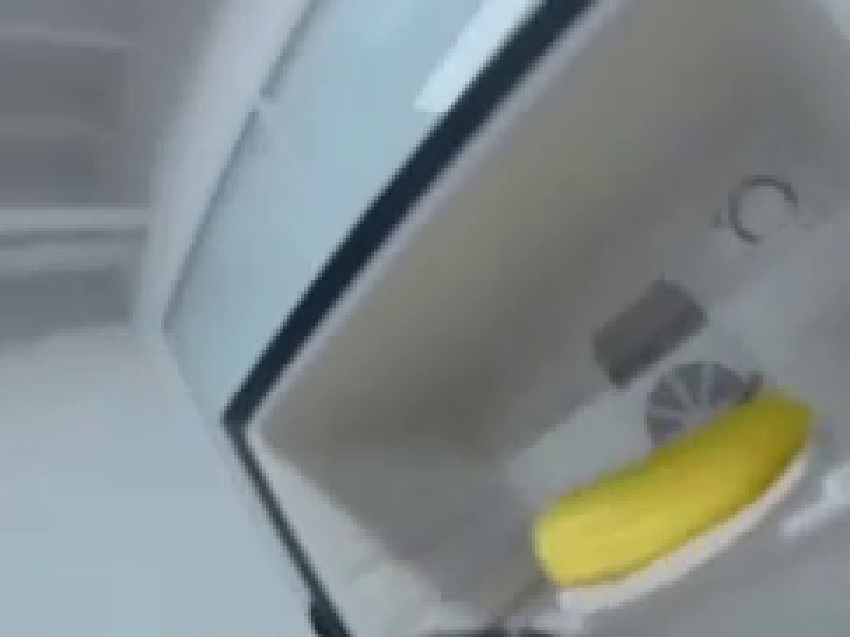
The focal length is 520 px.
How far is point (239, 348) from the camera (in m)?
1.553
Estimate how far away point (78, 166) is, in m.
2.006
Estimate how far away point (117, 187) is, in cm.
193.6
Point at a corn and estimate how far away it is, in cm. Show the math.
Position in the image: (680, 484)
Endpoints: (539, 567), (811, 423)
Size in pixels = √((811 - 539)² + (567 - 423)²) = 308 px
Real size ≈ 15.4 cm
Depth = focal length × real size / size in pixels = 520 × 15.4 / 308 = 26.0 cm
